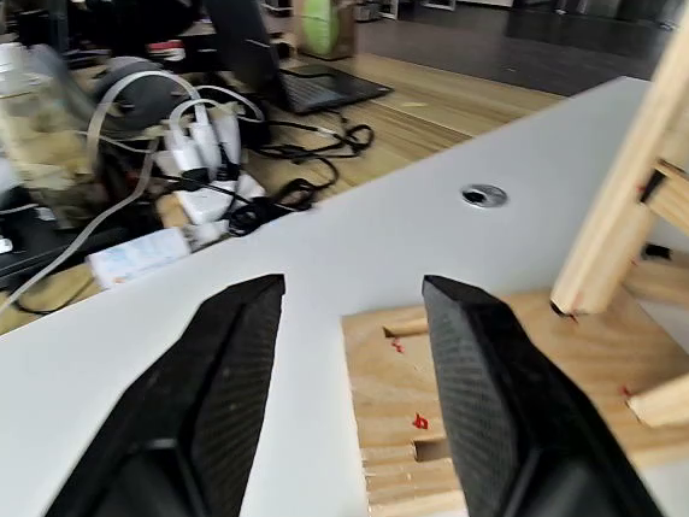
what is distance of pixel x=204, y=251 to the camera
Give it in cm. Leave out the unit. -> 41.4
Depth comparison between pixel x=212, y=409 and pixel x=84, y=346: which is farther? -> pixel x=84, y=346
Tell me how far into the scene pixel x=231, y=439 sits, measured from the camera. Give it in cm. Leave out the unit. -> 6.5
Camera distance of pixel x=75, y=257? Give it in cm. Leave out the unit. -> 41.7
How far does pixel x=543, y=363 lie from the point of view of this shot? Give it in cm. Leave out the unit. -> 6.0
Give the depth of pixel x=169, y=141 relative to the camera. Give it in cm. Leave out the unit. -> 50.6
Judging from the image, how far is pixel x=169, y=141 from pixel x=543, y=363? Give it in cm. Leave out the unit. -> 54.8
